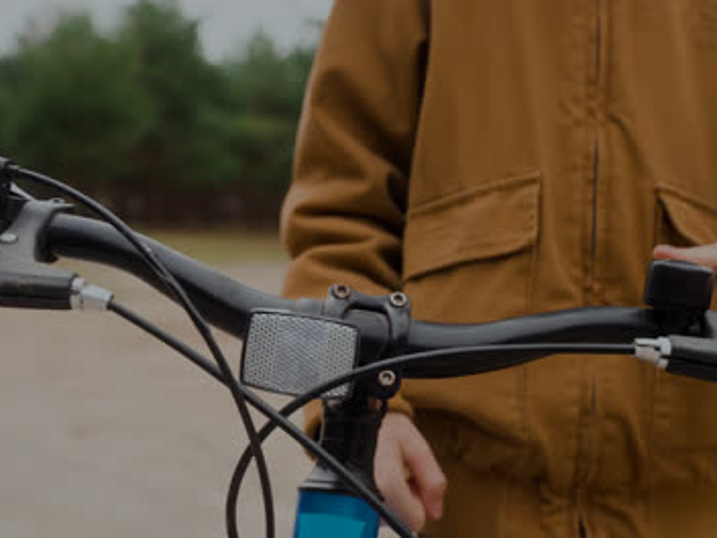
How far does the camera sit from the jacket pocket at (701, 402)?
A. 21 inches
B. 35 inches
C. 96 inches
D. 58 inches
B.
